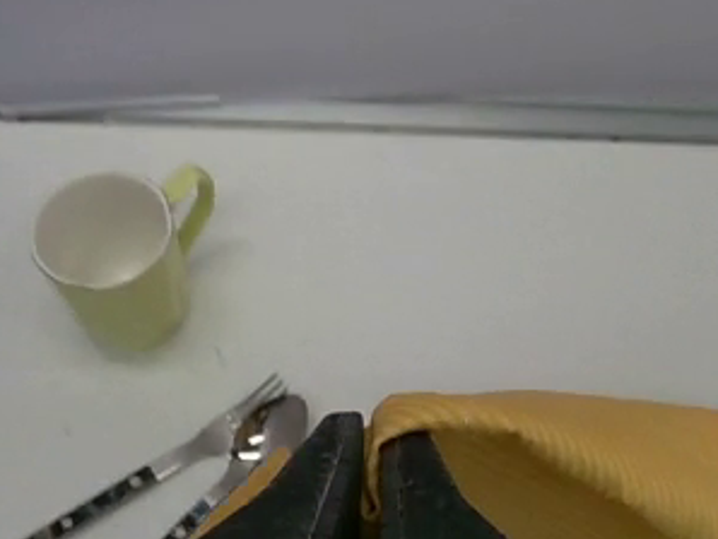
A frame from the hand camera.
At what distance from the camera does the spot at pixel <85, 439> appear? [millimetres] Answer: Approximately 613 mm
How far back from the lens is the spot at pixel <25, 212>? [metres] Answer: Approximately 0.705 m
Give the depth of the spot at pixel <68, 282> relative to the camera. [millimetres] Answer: Approximately 539 mm
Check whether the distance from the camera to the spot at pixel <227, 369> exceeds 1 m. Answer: No
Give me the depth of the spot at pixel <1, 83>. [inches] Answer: Approximately 29.7 in
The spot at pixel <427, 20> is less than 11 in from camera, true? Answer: No
